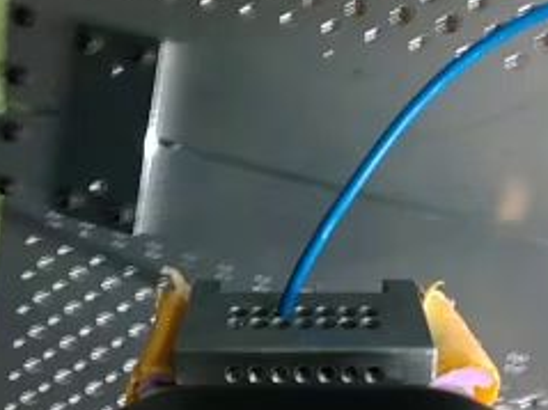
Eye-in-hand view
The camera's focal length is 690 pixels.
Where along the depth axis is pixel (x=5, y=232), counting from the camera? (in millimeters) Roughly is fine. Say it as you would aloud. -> Three hundred eighty millimetres.
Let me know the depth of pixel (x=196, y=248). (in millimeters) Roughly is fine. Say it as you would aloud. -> Three hundred forty-two millimetres.
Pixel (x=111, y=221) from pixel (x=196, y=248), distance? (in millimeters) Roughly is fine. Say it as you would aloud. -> Forty-six millimetres.
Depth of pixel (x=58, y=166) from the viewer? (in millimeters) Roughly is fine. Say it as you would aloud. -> Three hundred sixty-one millimetres.
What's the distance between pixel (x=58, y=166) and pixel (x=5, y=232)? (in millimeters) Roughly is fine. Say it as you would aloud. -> Fifty-two millimetres.
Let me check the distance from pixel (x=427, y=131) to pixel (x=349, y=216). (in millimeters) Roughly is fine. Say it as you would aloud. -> Fifty-one millimetres.
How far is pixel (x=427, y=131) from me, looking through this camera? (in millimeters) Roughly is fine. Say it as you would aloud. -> Two hundred ninety-six millimetres.
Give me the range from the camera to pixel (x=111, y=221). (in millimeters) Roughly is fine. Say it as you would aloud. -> Three hundred fifty millimetres.
